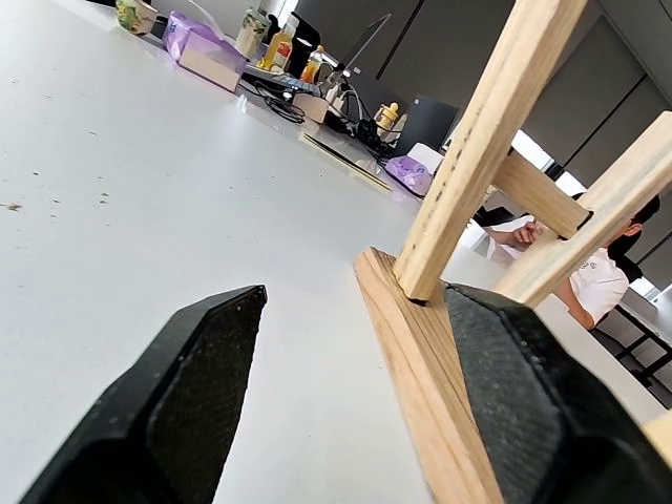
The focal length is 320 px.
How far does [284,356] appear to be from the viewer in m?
0.149

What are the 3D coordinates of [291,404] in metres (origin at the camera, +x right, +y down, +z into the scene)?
(-0.023, 0.054, 0.131)

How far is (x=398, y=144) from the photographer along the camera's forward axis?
1098 mm

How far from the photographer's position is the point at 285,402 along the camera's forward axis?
130 millimetres

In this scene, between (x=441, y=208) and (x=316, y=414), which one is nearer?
(x=316, y=414)

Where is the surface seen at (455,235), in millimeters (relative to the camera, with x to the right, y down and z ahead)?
(69, -24, 204)

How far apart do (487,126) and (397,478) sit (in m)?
0.184

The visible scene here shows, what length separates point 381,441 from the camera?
0.141 m

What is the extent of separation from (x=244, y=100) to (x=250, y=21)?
75.4cm

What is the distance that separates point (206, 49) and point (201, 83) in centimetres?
5.8

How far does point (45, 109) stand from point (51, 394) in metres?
0.202

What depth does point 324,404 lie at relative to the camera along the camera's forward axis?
0.140 m

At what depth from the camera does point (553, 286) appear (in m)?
0.239

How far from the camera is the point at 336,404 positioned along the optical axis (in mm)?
144

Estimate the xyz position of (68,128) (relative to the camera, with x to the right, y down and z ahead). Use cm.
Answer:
(-17.1, -8.8, 19.5)

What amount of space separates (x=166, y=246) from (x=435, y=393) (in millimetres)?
152

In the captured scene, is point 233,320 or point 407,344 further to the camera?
point 407,344

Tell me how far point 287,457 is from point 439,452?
6.6 cm

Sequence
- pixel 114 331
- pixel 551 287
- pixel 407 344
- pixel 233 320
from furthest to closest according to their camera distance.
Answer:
pixel 551 287 > pixel 407 344 > pixel 114 331 > pixel 233 320

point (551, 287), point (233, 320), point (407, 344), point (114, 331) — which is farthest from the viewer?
point (551, 287)

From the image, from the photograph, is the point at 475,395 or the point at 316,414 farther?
the point at 316,414

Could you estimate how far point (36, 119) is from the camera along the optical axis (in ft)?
0.600

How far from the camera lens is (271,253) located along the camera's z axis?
8.41 inches
